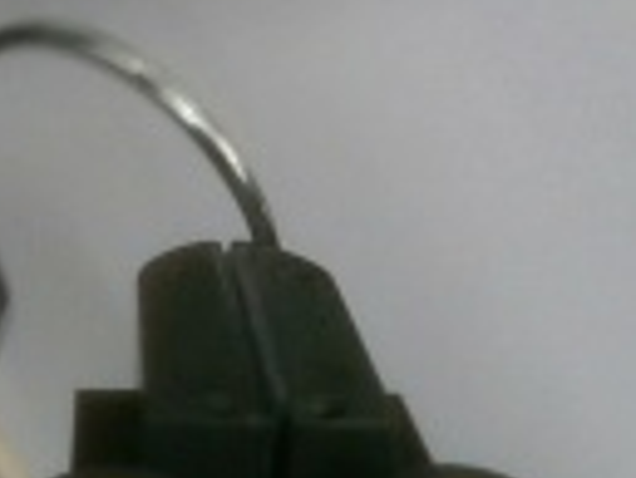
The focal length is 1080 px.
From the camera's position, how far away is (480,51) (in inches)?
17.09

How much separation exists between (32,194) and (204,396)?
0.262 meters

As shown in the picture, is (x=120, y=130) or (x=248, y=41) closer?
(x=120, y=130)

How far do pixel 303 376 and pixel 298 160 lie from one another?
288mm

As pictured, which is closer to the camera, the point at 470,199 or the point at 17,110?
the point at 17,110

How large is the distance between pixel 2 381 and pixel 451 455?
0.449 ft

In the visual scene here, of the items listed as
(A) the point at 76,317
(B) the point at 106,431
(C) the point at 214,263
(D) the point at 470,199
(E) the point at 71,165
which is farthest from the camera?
(D) the point at 470,199

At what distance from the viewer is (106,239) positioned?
1.094ft

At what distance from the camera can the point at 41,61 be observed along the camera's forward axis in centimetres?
36.2

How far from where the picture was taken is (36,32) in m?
0.362

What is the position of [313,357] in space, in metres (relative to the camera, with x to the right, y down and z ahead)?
(-0.001, 0.010, 0.095)

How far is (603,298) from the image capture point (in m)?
0.387

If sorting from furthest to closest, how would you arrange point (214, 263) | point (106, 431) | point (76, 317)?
1. point (76, 317)
2. point (214, 263)
3. point (106, 431)

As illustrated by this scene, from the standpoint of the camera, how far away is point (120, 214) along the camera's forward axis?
13.41 inches

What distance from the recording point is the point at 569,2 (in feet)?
1.528

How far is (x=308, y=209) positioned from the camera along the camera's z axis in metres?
0.367

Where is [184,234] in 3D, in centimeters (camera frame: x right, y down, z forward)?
(-4.4, -0.2, 34.5)

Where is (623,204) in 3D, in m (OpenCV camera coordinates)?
(0.108, -0.012, 0.414)

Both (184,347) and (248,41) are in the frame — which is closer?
(184,347)

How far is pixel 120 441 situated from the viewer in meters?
0.089

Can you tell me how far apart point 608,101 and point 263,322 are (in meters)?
0.362

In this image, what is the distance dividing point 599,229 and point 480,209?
0.147 feet

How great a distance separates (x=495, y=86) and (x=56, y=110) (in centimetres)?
17.0
